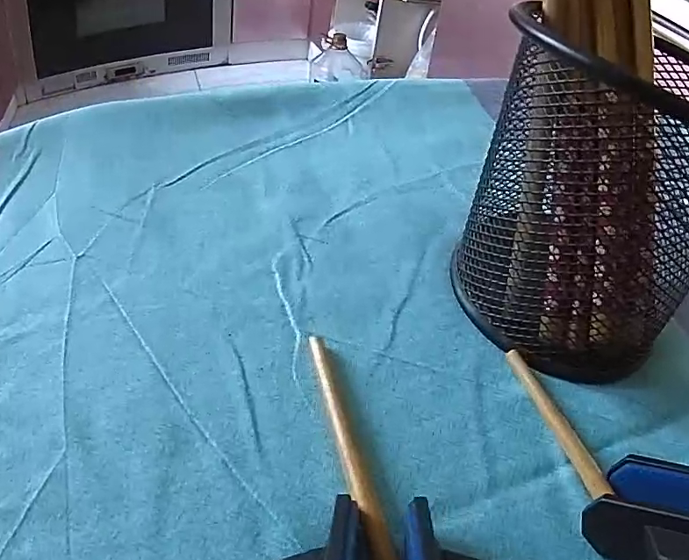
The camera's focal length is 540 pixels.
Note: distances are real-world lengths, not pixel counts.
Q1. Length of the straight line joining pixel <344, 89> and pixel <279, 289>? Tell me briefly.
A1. ~0.153 m

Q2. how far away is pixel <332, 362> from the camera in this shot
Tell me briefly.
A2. The depth is 0.156 m.

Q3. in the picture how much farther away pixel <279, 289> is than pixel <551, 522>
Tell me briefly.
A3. I'd say 0.053 m.

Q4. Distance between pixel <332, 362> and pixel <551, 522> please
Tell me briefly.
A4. Around 0.077 m, point to point.

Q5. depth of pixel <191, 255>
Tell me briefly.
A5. Looks like 0.184 m.

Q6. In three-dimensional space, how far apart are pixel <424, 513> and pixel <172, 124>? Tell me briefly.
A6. Approximately 0.210 m.

